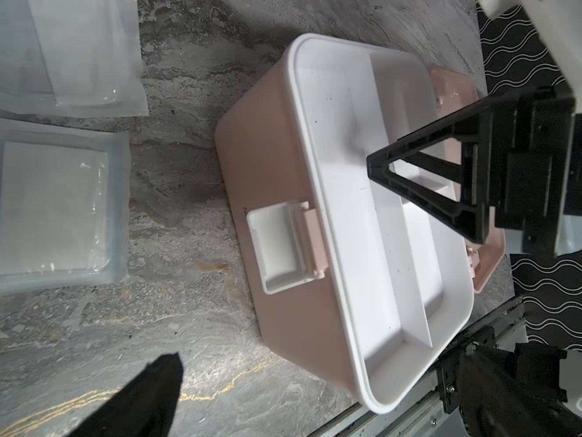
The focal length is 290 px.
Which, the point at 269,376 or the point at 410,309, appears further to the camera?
the point at 269,376

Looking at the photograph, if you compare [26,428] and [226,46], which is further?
[226,46]

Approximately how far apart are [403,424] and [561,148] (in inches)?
14.95

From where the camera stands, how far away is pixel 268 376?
27.8 centimetres

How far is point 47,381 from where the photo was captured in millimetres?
200

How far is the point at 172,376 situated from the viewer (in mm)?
98

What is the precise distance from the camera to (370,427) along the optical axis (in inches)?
13.47

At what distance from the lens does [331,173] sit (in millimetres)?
201

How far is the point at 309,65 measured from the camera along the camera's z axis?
0.186 m

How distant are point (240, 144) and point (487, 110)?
16.0cm

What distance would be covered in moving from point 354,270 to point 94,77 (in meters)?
0.224

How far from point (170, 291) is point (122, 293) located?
0.031 metres

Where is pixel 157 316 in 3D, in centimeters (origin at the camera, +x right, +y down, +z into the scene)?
(-9.7, 6.7, 23.3)

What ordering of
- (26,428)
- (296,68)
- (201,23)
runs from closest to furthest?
(296,68)
(26,428)
(201,23)

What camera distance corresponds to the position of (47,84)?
0.208m

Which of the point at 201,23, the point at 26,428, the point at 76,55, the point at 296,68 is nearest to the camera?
the point at 296,68

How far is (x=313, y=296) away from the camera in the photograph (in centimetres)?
18.6

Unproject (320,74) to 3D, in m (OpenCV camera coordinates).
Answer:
(0.021, -0.093, 0.198)

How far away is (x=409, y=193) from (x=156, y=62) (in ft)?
0.720

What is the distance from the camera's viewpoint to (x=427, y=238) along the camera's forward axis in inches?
10.06

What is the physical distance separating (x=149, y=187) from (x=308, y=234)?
0.463 feet

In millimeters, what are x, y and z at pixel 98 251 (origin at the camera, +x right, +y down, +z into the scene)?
(-129, 21, 216)
